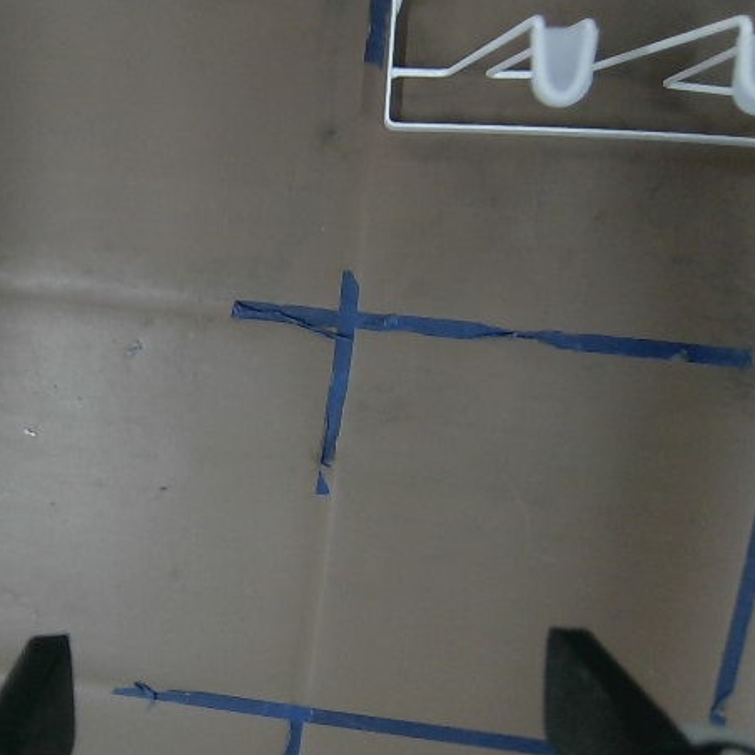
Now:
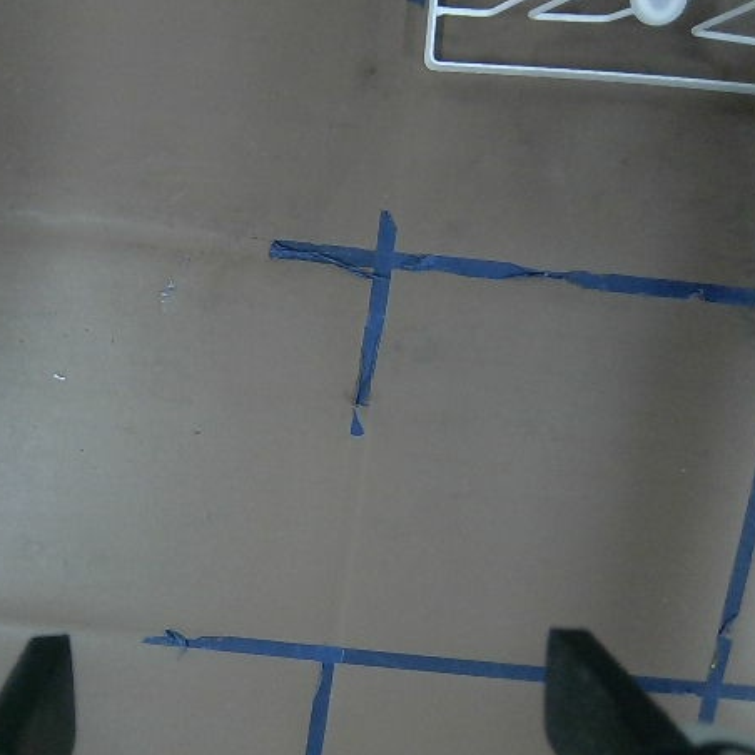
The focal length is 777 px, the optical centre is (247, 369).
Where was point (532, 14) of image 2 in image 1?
[490, 72]
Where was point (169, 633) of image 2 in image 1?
[138, 685]
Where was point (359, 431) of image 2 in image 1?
[325, 491]
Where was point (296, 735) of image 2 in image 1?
out of view
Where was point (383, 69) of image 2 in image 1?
[342, 130]
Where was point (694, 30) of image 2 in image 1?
[666, 83]
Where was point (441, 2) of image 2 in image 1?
[398, 63]
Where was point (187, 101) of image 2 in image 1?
[149, 165]
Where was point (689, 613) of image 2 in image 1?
[678, 688]
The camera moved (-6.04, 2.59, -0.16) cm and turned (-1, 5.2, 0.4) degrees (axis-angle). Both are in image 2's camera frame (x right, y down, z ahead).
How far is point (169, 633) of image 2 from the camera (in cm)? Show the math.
In image 1: (138, 685)
Lens distortion: small
Corrected for the turn = (138, 685) rotated by (1, -5.2, -0.4) degrees = (68, 675)
Disparity in x = 68 - 169 = -101 px
Pixels from centre = 68 - 247 = -179 px
Depth = (focal length · move right - pixels from centre · move ahead) / disparity = (777 · (-6.04) - (-179) · (-0.16)) / (-101) = (-4693.08 - 28.64) / (-101) = -4721.72 / (-101) = 46.7 cm
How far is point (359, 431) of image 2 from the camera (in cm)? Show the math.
In image 1: (325, 491)
Lens distortion: small
Corrected for the turn = (325, 491) rotated by (1, -5.2, -0.4) degrees = (255, 476)
Disparity in x = 255 - 359 = -104 px
Pixels from centre = 255 - 247 = 8 px
Depth = (focal length · move right - pixels from centre · move ahead) / disparity = (777 · (-6.04) - 8 · (-0.16)) / (-104) = (-4693.08 - (-1.28)) / (-104) = -4691.8 / (-104) = 45.1 cm
